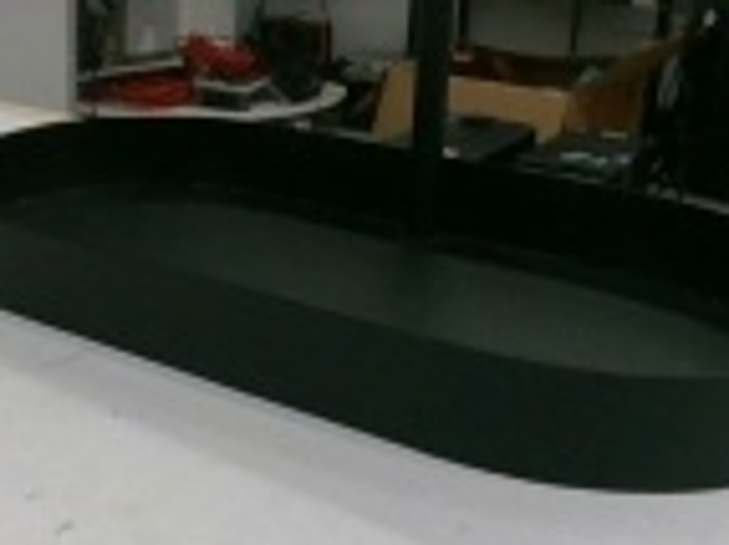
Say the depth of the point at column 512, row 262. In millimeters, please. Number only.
403

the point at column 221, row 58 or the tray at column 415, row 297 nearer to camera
tray at column 415, row 297

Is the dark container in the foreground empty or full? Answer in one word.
Empty

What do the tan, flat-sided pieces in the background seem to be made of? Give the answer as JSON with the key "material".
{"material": "cardboard"}

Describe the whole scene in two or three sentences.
A large, dark tray-like container with rounded ends and raised sides sits on a white surface in the foreground. Behind it is a cluttered room with red items on a pale surface, some brown cardboard-like pieces and various dark objects. The picture is rather blurry.

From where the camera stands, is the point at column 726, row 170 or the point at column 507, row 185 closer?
point at column 507, row 185

